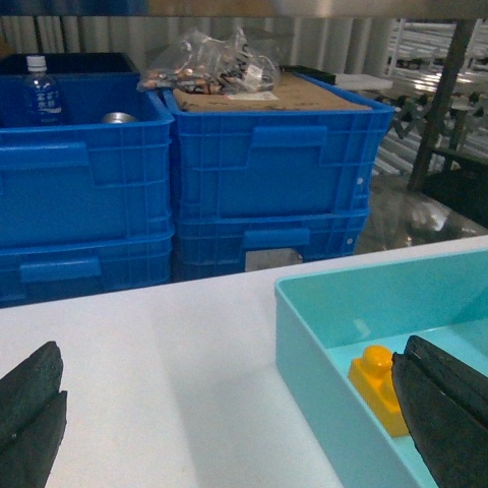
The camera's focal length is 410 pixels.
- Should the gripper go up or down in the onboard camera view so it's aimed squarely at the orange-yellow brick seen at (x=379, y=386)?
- Camera frame says down.
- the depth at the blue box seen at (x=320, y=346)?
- 12.1 inches or so.
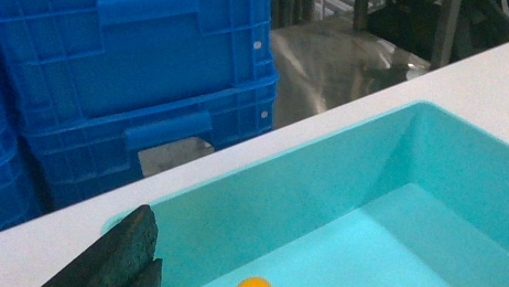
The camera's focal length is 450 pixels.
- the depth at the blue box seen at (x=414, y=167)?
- 18.6 inches or so.
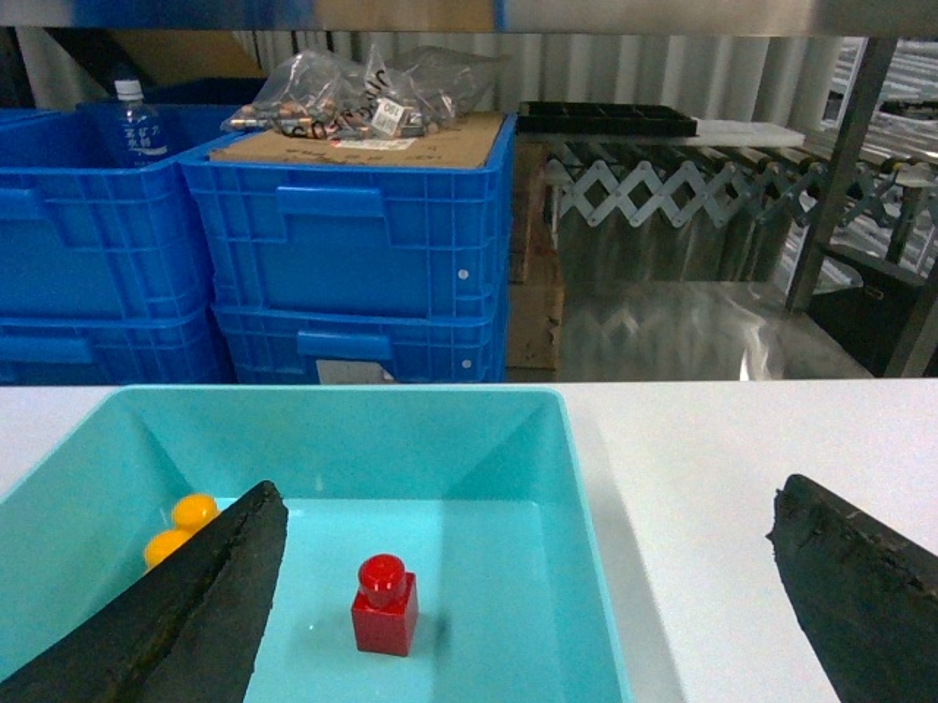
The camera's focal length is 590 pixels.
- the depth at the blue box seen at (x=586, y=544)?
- 11.5 inches or so.
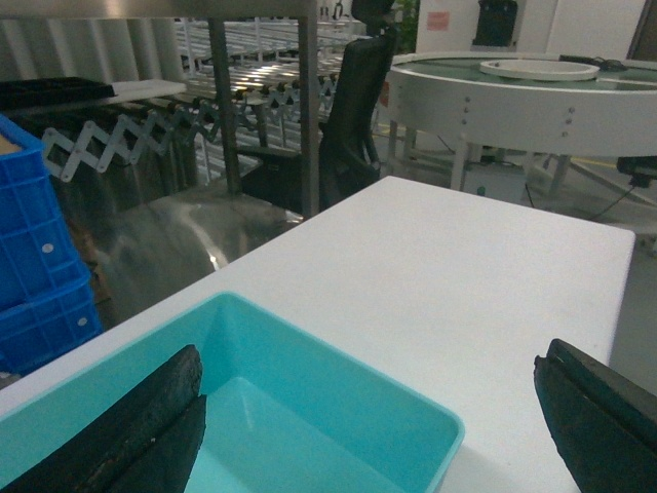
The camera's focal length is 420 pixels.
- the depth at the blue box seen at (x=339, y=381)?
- 12.5 inches or so.
